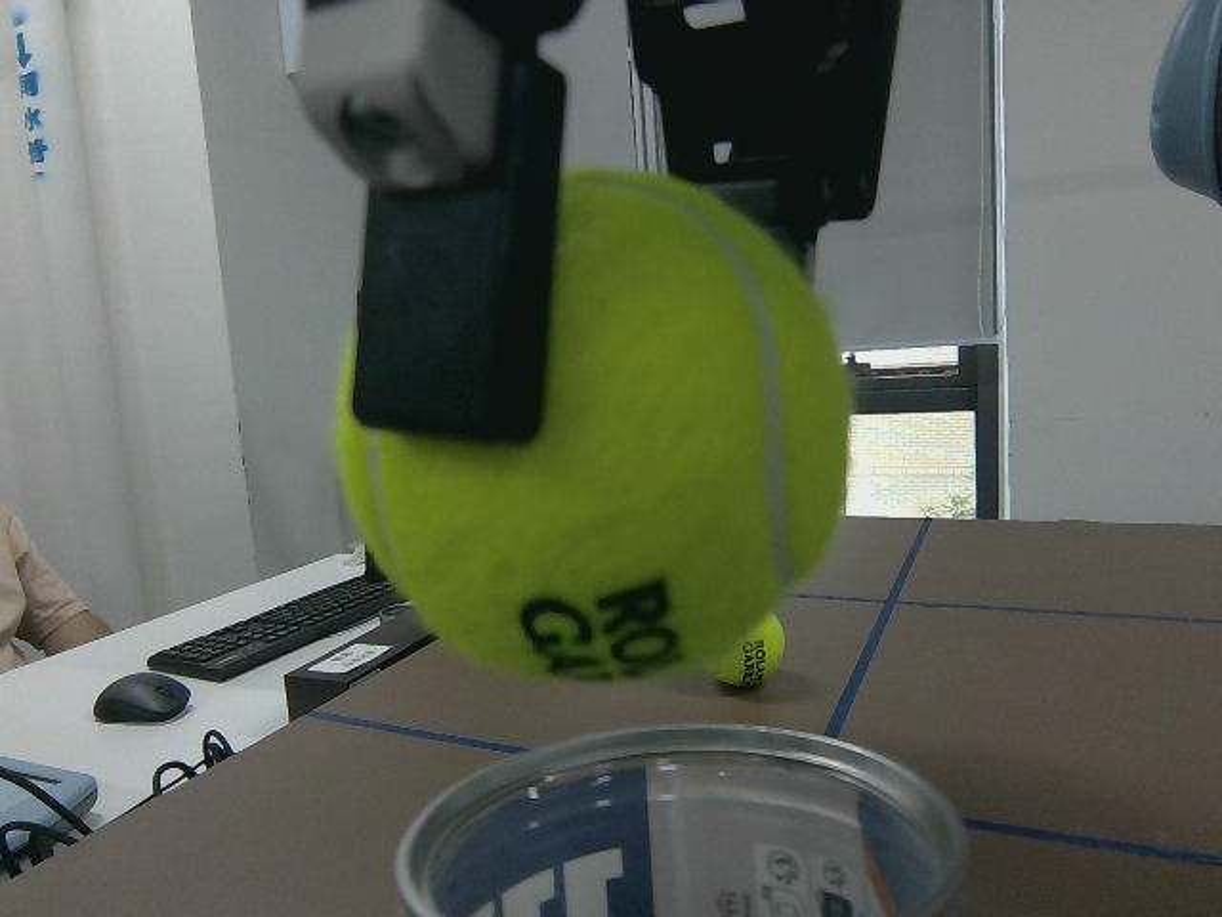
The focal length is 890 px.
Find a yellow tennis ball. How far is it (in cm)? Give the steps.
Position in the image: (613, 545)
Endpoints: (419, 613), (802, 276)
Apparent size = sqrt((802 - 419)**2 + (613 - 276)**2) = 510 px
Actual size ~ 6.3 cm
Distance from the camera = focal length * actual size / apparent size = 890 * 6.3 / 510 = 11.0 cm
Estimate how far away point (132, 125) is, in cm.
214.7
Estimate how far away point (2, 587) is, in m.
1.45
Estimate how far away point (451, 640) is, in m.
0.11
